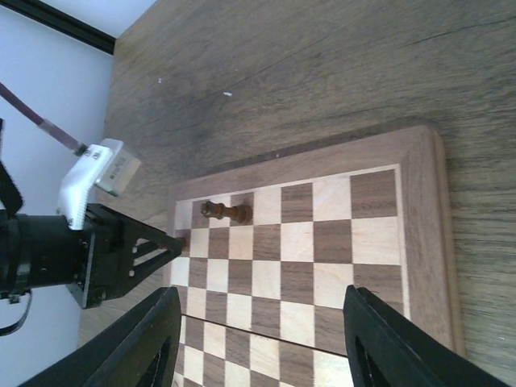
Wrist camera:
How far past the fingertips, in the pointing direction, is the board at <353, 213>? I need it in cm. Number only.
11.6
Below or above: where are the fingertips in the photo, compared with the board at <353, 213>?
below
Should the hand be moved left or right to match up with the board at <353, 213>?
right
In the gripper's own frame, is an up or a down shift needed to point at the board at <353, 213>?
down
